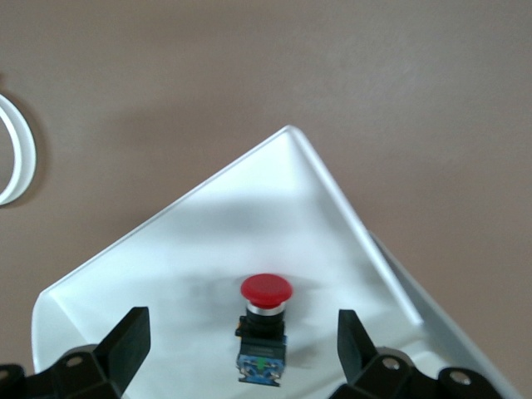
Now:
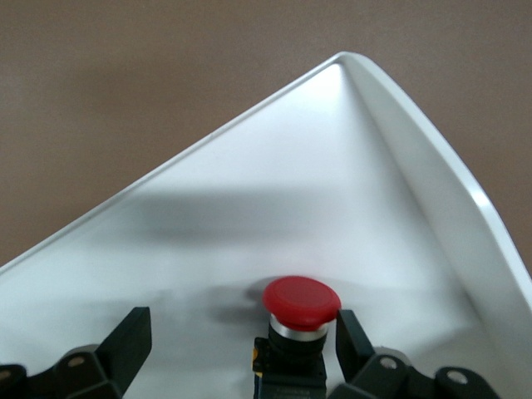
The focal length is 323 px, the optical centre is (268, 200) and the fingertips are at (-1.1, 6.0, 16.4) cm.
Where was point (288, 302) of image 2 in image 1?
[257, 290]
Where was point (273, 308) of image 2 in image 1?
[247, 295]
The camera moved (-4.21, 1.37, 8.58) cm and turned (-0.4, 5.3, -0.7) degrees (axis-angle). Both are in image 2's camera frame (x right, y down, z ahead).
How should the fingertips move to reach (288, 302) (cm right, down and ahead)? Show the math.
In image 1: (257, 290)
Lens distortion: small
With the camera's turn undone = (257, 290) rotated by (0.4, -5.3, 0.7) degrees = (226, 288)
Disparity in x = 226 - 288 = -62 px
Pixels from centre = 226 - 268 = -42 px
Depth = (focal length · move right - pixels from centre · move ahead) / disparity = (323 · (-4.21) - (-42) · 8.58) / (-62) = (-1359.83 - (-360.36)) / (-62) = -999.47 / (-62) = 16.1 cm
Right of the camera = (x - centre x) · depth / focal length = (288 - 268) · 16.1 / 323 = 1.0 cm
Down from the camera = (y - centre y) · depth / focal length = (302 - 200) · 16.1 / 323 = 5.1 cm
From the fingertips = (right, down, depth) - fingertips = (1.0, 5.1, 16.1) - (-1.1, 6.0, 16.4) = (2.1, -0.9, -0.3) cm
Between the fingers? maybe
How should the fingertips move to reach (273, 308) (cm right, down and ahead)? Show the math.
In image 1: (247, 295)
Lens distortion: small
With the camera's turn undone = (247, 295) rotated by (0.4, -5.3, 0.7) degrees = (216, 293)
Disparity in x = 216 - 273 = -57 px
Pixels from centre = 216 - 268 = -52 px
Depth = (focal length · move right - pixels from centre · move ahead) / disparity = (323 · (-4.21) - (-52) · 8.58) / (-57) = (-1359.83 - (-446.16)) / (-57) = -913.67 / (-57) = 16.0 cm
Right of the camera = (x - centre x) · depth / focal length = (273 - 268) · 16.0 / 323 = 0.2 cm
Down from the camera = (y - centre y) · depth / focal length = (308 - 200) · 16.0 / 323 = 5.3 cm
From the fingertips = (right, down, depth) - fingertips = (0.2, 5.3, 16.0) - (-1.1, 6.0, 16.4) = (1.3, -0.7, -0.4) cm
Between the fingers? yes
